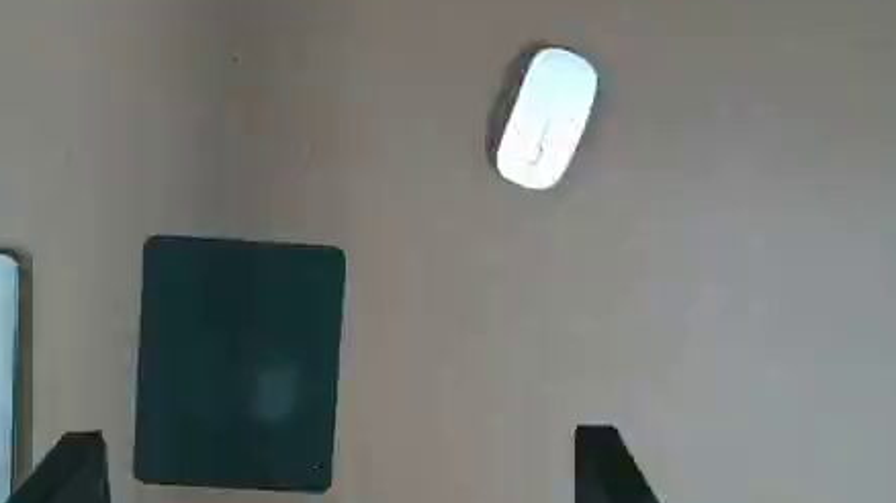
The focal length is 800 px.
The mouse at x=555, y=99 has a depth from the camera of 62.1 centimetres.
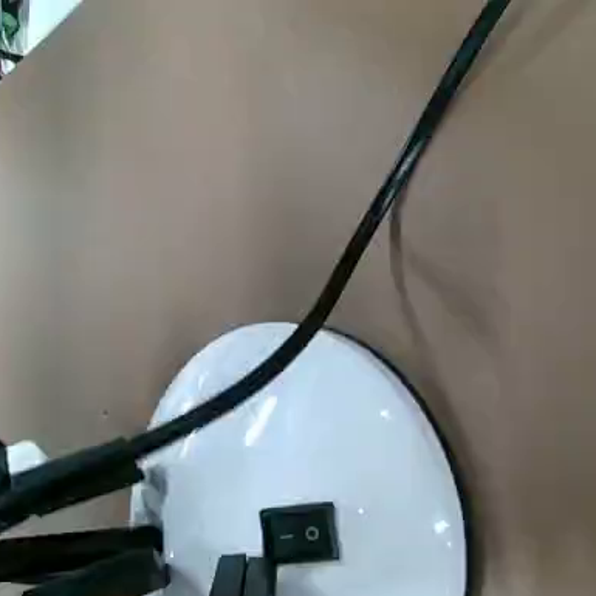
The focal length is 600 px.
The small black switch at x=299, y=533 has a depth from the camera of 17.8 centimetres.
